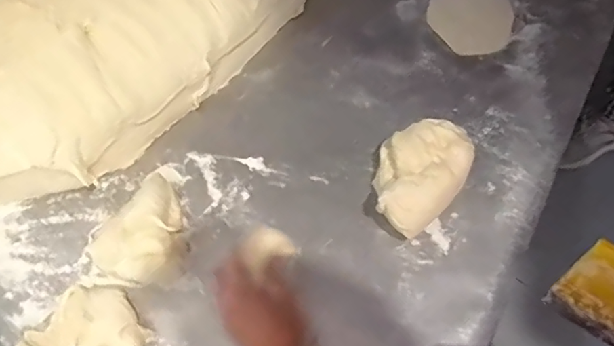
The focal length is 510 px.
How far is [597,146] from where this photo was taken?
1334 mm

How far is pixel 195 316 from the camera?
593 millimetres

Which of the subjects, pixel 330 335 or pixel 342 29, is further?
pixel 342 29

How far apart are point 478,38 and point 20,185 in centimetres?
64.0

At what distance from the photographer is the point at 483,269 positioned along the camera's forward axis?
23.71 inches

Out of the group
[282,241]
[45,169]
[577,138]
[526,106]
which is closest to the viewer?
[282,241]

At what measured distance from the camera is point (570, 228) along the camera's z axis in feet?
4.762

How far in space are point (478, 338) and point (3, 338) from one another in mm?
546

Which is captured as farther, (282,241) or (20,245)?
(20,245)

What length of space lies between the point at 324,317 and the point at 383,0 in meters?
0.467

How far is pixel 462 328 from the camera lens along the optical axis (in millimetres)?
578

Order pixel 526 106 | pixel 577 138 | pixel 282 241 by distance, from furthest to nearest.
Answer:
pixel 577 138 → pixel 526 106 → pixel 282 241

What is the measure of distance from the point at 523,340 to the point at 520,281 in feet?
0.483

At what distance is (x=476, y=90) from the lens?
0.694 metres

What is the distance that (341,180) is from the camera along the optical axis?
0.656 meters

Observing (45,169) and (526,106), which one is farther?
(526,106)

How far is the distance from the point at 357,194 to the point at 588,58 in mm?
395

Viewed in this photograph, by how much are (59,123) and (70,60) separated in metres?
0.078

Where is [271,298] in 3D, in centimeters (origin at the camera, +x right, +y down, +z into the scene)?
(-3.4, 11.9, 48.4)

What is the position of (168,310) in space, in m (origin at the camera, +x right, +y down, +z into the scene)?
(-0.162, 0.160, 0.600)

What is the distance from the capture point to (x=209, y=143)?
69.1 centimetres

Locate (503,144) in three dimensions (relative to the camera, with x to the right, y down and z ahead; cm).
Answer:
(25.8, -3.8, 66.3)

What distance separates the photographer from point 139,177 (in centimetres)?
67.5
